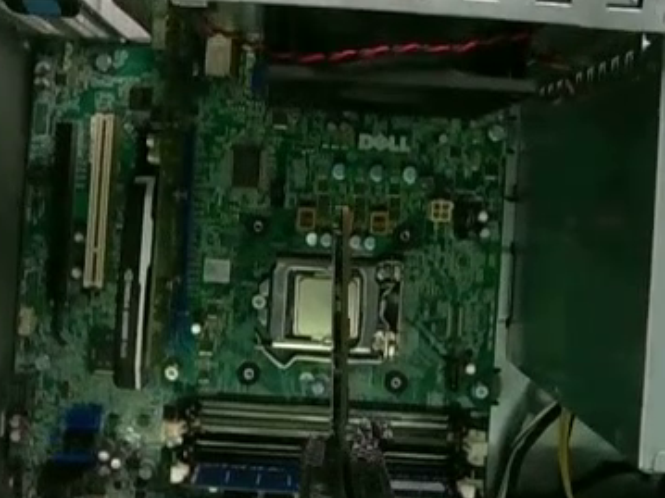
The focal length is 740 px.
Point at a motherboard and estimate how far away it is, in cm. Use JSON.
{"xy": [189, 197], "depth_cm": 36.2}
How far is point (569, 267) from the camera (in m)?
0.30
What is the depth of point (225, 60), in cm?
35.1
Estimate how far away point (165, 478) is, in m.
0.37
